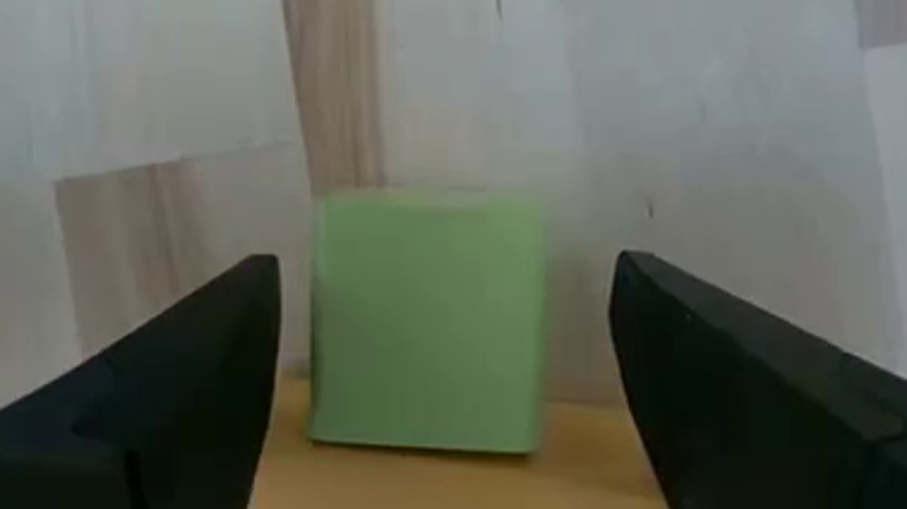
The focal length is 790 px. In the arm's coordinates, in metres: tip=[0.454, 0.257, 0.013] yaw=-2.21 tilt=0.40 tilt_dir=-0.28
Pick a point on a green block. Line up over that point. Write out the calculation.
Green block: pixel (428, 315)
Spot straight below the gripper: (450, 289)
Offset right in the image ≈ -0.001 m
Offset up in the image ≈ 0.000 m
Image right, in the arm's axes = (cos(yaw), sin(yaw)) = (cos(-2.21), sin(-2.21)) = (-0.597, -0.803)
Image up, in the arm's axes = (-sin(yaw), cos(yaw)) = (0.803, -0.597)
Move = offset right · image right + offset up · image up = -0.001 · (-0.597, -0.803) + 0.000 · (0.803, -0.597) = (0.001, 0.001) m
Target = tip + move = (0.454, 0.257) + (0.001, 0.001) = (0.455, 0.258) m
Distance to move = √(0.001² + 0.001²) = 0.001 m
Lined up before moving (within 0.02 m)? 0.001 < 0.02, so yes
